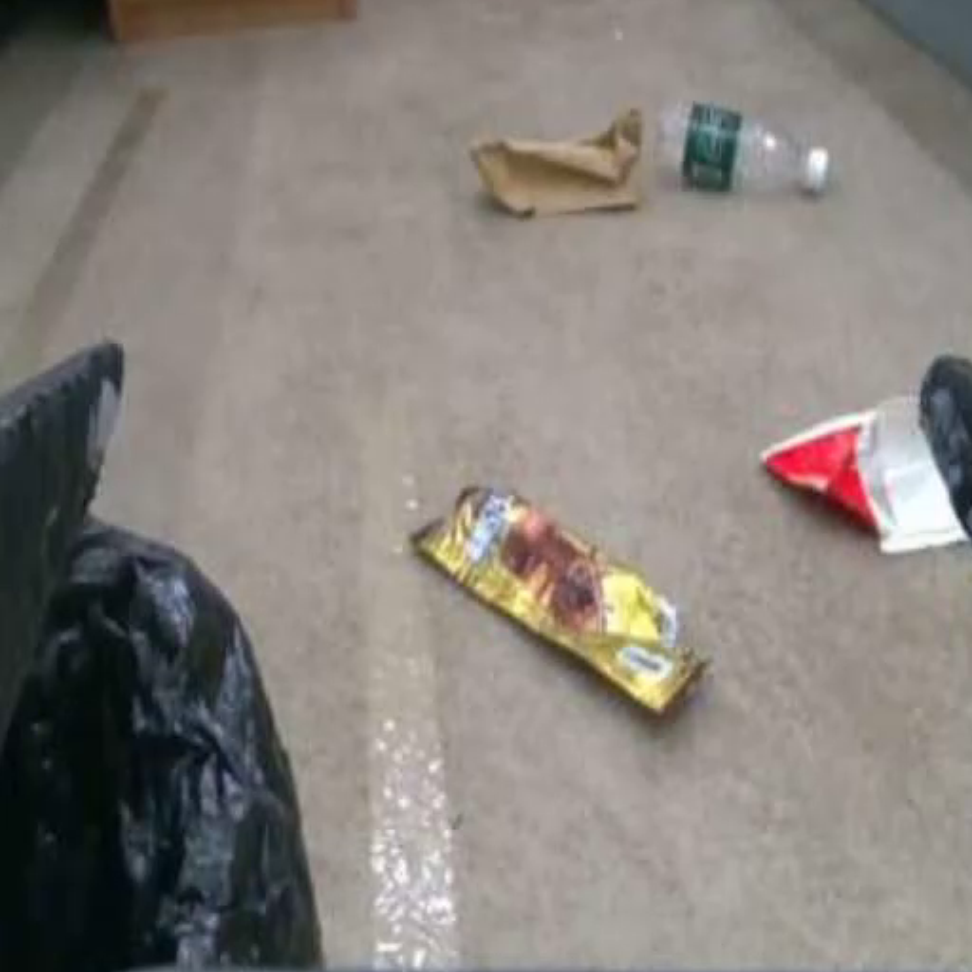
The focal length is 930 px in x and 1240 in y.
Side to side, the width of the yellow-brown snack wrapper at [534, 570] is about 2.5 inches.
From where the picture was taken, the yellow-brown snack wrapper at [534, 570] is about 23.8 inches away.
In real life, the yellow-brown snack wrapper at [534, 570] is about 7.5 inches long.
